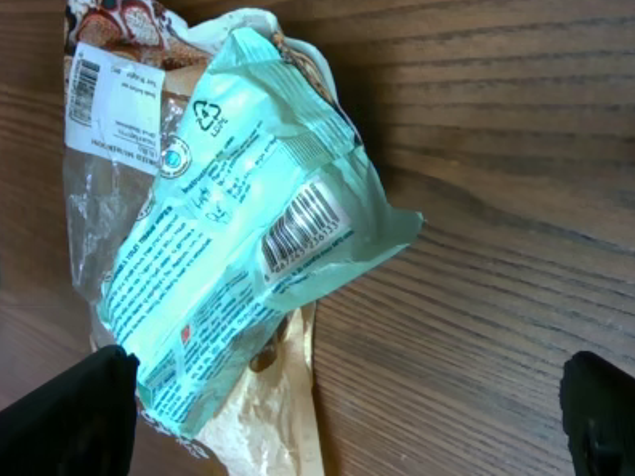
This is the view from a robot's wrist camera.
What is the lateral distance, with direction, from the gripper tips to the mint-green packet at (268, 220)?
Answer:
left by 27 mm
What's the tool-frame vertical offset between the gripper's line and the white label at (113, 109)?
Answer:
up by 19 mm
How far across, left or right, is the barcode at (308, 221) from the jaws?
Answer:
left by 14 mm
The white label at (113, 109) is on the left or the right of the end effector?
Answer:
left
